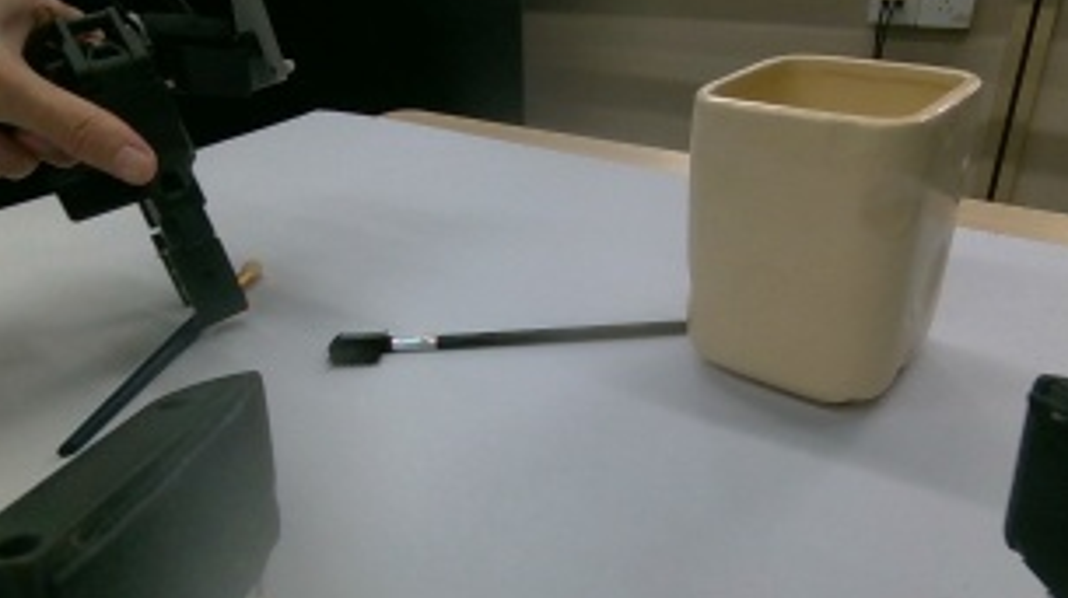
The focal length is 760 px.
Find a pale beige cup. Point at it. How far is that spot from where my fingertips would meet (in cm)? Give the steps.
Where the fingertips would meet: pixel (630, 392), depth ≈ 11.2 cm
Pale beige cup: pixel (831, 141), depth ≈ 23.4 cm
Ahead = object depth - fingertip depth = 23.4 - 11.2 = 12.2 cm
Right of the fingertips ≈ 7.2 cm
Down from the fingertips ≈ -7.0 cm
Straight-line distance = sqrt(ahead^2 + right^2 + down^2) = sqrt(12.2^2 + 7.2^2 + (-7.0)^2) = 15.8 cm
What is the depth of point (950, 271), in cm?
37.8
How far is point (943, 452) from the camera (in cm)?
26.5
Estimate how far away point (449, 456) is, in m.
0.28
